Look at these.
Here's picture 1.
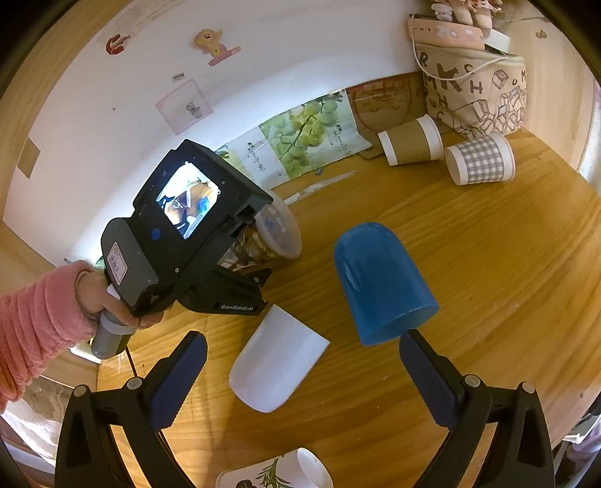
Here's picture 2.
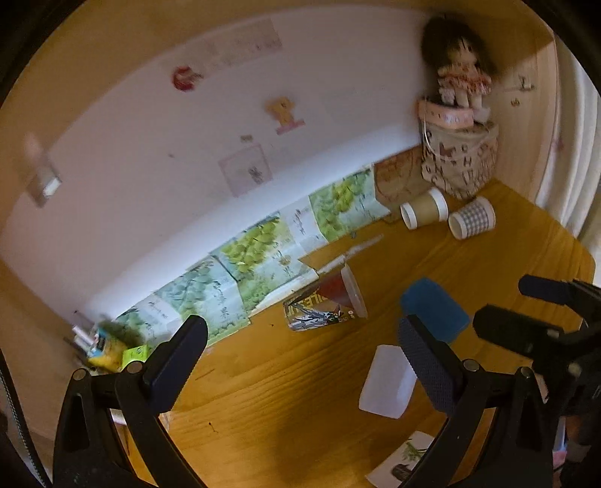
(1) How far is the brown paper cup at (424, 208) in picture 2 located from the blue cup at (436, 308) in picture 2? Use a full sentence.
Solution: The brown paper cup at (424, 208) in picture 2 and the blue cup at (436, 308) in picture 2 are 8.1 inches apart.
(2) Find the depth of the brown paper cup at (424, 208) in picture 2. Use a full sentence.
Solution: The z-distance from the camera to the brown paper cup at (424, 208) in picture 2 is 15.3 inches.
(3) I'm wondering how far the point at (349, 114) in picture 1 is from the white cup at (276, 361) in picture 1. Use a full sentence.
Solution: The vector from the white cup at (276, 361) in picture 1 to the point at (349, 114) in picture 1 has a length of 15.3 inches.
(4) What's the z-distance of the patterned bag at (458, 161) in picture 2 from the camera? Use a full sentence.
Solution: From the lens, the patterned bag at (458, 161) in picture 2 is about 14.8 inches away.
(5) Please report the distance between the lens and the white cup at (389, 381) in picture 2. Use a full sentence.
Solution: The camera is separated from the white cup at (389, 381) in picture 2 by 9.0 inches.
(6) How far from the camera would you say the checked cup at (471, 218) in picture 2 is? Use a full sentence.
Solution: The checked cup at (471, 218) in picture 2 is at a depth of 13.2 inches.
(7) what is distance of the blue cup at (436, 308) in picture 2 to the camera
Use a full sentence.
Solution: Measured from the camera, the blue cup at (436, 308) in picture 2 is 10.4 inches away.
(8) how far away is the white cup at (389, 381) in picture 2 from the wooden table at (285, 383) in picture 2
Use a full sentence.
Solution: A straight line from the wooden table at (285, 383) in picture 2 to the white cup at (389, 381) in picture 2 would be 6.3 inches long.
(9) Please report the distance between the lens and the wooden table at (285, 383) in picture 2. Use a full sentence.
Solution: The scene depth at the wooden table at (285, 383) in picture 2 is 12.3 inches.
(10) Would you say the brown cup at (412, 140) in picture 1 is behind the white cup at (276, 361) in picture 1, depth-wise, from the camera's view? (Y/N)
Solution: Y
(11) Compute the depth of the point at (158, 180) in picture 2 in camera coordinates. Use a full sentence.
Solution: The point at (158, 180) in picture 2 lies at roughly 11.3 inches from the camera.
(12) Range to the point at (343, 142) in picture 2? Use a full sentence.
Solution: The distance from the camera to the point at (343, 142) in picture 2 is 15.2 inches.
